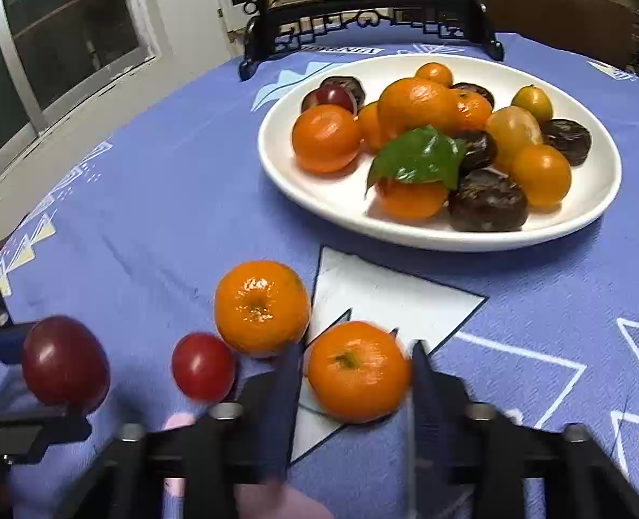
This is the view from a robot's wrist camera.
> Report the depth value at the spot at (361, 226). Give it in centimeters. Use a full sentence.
The spot at (361, 226) appears at a camera distance of 14.2 cm.
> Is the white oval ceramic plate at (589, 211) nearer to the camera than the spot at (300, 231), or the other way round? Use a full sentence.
Of the spot at (300, 231) and the white oval ceramic plate at (589, 211), the camera is closer to the white oval ceramic plate at (589, 211).
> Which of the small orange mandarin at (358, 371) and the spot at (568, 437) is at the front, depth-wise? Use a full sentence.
For the small orange mandarin at (358, 371) versus the spot at (568, 437), closer to the camera is the spot at (568, 437).
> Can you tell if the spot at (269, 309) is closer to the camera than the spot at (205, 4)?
yep
